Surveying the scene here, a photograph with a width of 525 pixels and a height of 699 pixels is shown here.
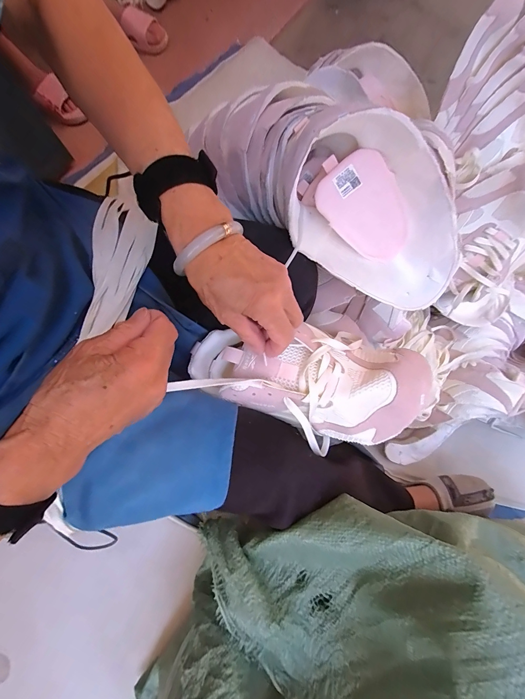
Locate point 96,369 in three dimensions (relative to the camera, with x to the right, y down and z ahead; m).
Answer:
(-0.109, 0.013, 0.198)

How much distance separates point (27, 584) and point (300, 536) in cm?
64.5

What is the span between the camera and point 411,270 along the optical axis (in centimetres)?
37.8

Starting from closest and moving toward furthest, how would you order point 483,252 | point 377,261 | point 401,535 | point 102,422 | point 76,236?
1. point 102,422
2. point 401,535
3. point 76,236
4. point 377,261
5. point 483,252

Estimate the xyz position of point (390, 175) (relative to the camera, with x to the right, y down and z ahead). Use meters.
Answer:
(0.137, -0.187, 0.326)

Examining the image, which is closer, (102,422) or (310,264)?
(102,422)

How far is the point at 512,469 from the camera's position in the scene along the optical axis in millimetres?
656

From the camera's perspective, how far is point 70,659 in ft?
1.881

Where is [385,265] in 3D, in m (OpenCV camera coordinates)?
(0.147, -0.101, 0.363)

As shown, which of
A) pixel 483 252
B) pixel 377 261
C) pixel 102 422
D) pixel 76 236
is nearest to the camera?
pixel 102 422

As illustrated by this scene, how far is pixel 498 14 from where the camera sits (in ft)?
1.197

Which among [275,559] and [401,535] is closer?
[401,535]

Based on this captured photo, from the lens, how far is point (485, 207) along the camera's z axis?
42.8cm

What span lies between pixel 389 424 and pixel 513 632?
0.163 meters

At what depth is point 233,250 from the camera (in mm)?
238

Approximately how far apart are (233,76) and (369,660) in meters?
1.257

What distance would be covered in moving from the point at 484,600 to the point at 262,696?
318 mm

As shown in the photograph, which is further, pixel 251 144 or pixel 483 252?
pixel 483 252

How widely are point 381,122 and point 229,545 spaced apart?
1.540 feet

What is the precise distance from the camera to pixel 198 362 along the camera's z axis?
1.116ft

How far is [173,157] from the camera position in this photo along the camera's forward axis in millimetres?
225

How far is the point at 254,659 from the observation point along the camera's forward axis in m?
0.338

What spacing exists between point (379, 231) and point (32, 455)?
378 millimetres
